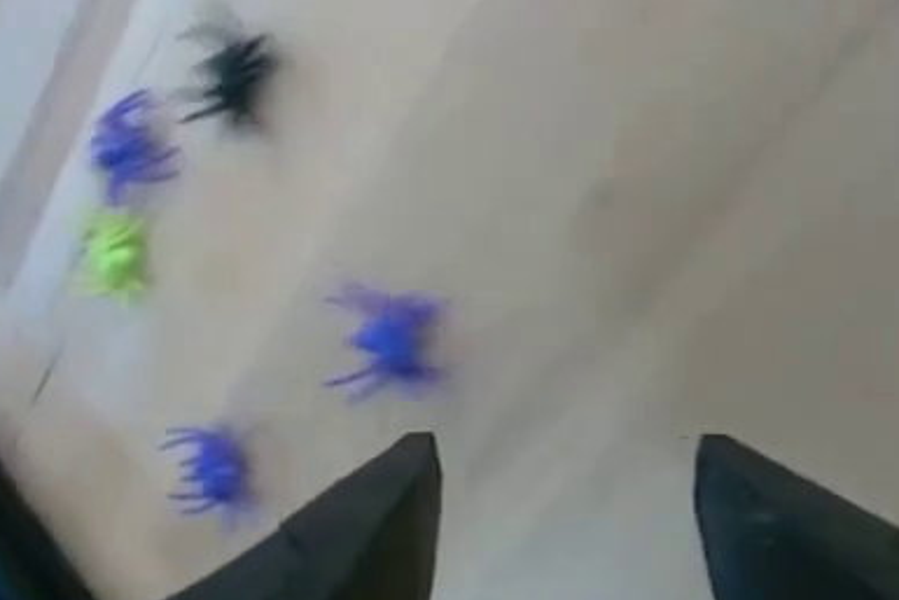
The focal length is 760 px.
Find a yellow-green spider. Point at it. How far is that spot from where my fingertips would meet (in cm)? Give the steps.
Where the fingertips would meet: at (577, 474), depth: about 11.0 cm
Yellow-green spider: at (115, 241), depth: about 21.4 cm
Ahead = object depth - fingertip depth = 21.4 - 11.0 = 10.4 cm
Right of the fingertips: about -12.2 cm
Down from the fingertips: about -4.8 cm
Total distance = sqrt(ahead^2 + right^2 + down^2) = sqrt(10.4^2 + (-12.2)^2 + (-4.8)^2) = 16.7 cm
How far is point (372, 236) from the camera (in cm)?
17.4
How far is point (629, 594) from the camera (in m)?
0.157
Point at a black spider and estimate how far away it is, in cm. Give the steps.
Location: (234, 71)
Edge pixels: (230, 26), (230, 122)
Apparent size = 122 - 26 = 96 px
Real size: about 2.3 cm
Depth = focal length * real size / apparent size = 760 * 2.3 / 96 = 18.2 cm
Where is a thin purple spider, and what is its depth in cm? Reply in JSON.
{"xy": [131, 152], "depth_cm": 20.6}
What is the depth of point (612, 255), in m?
0.149
